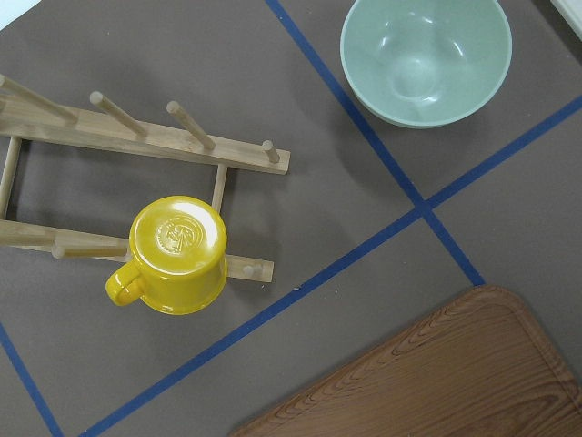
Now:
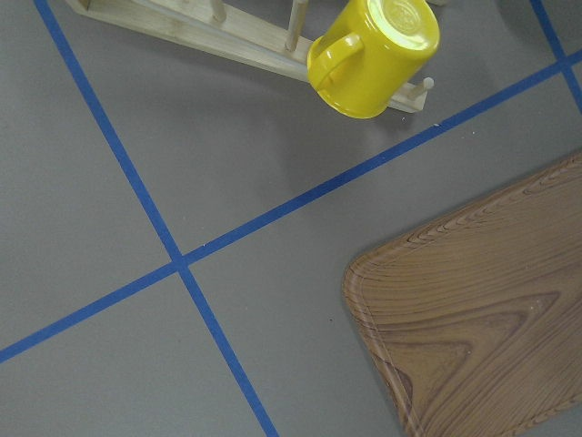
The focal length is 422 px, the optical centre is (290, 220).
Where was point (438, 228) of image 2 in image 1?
[305, 399]
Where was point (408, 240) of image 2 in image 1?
[276, 415]
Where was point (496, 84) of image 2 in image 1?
[354, 239]
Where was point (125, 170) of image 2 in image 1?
[15, 365]
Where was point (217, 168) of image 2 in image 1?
[93, 355]
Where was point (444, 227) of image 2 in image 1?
[311, 398]
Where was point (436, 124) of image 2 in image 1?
[296, 288]
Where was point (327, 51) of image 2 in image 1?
[115, 278]
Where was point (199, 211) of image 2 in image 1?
[80, 398]
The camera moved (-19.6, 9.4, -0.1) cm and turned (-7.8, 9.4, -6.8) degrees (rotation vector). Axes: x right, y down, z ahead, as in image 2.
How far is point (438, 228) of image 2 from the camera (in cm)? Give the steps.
Same point in image 1: (305, 399)
Lens distortion: small
With the camera's turn undone = (305, 399) rotated by (7.8, -9.4, 6.8) degrees = (219, 333)
Disparity in x = 219 - 438 = -219 px
Pixels from centre = 219 - 290 = -71 px
Depth = (focal length · move right - pixels from centre · move ahead) / disparity = (422 · (-19.6) - (-71) · (-0.1)) / (-219) = (-8271.2 - 7.1) / (-219) = -8278.3 / (-219) = 37.8 cm
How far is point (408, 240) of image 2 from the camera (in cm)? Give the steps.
Same point in image 1: (276, 415)
Lens distortion: small
With the camera's turn undone = (276, 415) rotated by (7.8, -9.4, 6.8) degrees = (189, 346)
Disparity in x = 189 - 408 = -219 px
Pixels from centre = 189 - 290 = -101 px
Depth = (focal length · move right - pixels from centre · move ahead) / disparity = (422 · (-19.6) - (-101) · (-0.1)) / (-219) = (-8271.2 - 10.1) / (-219) = -8281.3 / (-219) = 37.8 cm
